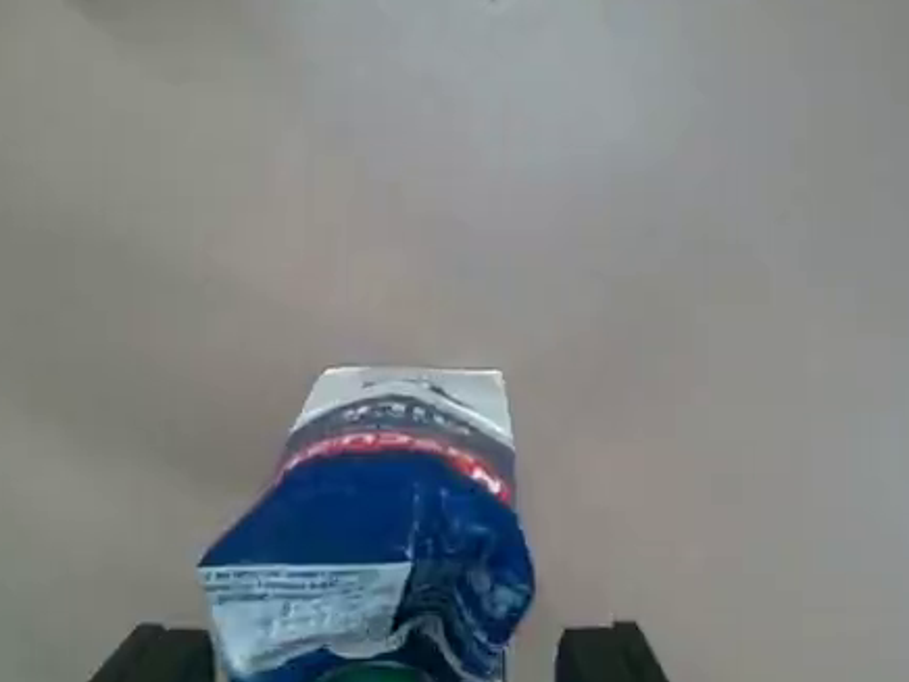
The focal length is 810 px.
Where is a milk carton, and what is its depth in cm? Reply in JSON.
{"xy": [386, 543], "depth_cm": 14.6}
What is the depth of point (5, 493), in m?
0.343
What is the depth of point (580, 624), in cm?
35.5
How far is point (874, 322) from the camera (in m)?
0.335
